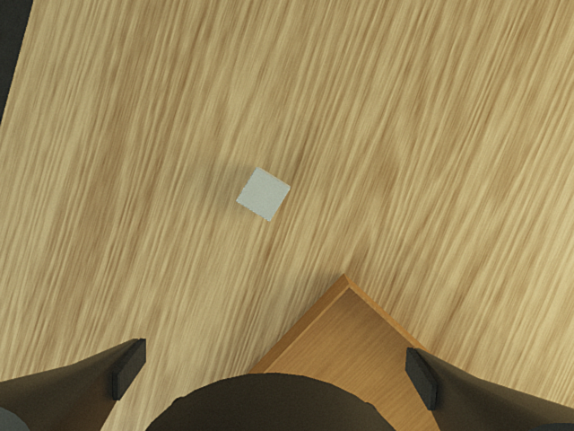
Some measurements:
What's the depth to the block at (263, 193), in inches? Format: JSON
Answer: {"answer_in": 13.8}
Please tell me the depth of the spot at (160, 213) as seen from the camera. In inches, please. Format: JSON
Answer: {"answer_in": 15.1}
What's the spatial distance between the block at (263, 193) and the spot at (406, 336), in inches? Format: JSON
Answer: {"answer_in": 6.8}
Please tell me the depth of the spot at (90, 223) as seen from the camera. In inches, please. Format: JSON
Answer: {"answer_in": 15.2}
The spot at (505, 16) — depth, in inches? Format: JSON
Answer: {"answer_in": 14.4}
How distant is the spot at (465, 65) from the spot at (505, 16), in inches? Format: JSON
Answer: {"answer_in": 2.0}
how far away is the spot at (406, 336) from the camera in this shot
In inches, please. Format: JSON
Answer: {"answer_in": 14.3}
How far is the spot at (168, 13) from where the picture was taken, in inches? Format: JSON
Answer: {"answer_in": 14.3}
